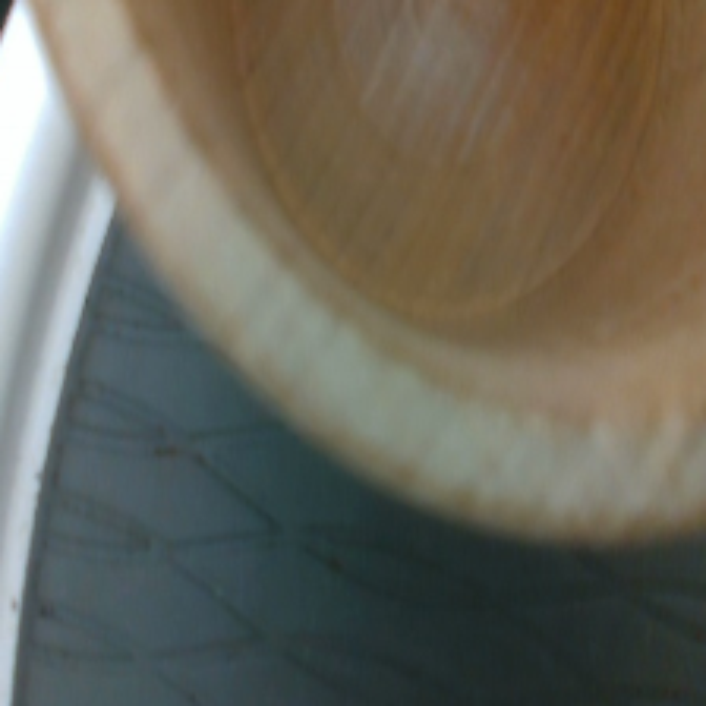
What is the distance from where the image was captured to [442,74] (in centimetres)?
9.0

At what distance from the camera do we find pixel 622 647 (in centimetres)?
10.7

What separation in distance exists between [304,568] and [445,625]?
0.020m

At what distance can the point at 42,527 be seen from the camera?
0.104m

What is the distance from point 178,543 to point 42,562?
0.018 metres

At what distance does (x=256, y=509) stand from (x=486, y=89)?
4.8 centimetres

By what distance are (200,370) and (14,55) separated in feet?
0.112

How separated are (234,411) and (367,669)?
30mm

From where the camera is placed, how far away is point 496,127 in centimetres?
9.0

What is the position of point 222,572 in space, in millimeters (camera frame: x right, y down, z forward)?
(-19, 20, 105)

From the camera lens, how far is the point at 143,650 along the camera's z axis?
105 mm

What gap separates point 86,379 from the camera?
0.104 metres

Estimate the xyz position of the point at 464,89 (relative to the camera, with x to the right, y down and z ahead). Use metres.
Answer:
(0.012, -0.021, 0.090)

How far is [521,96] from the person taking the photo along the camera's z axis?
0.298ft

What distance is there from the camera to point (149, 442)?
0.105m

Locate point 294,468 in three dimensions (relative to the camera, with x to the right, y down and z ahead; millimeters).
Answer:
(-10, 10, 106)

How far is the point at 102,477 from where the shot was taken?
0.105 m

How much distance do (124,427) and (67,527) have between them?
0.012 metres
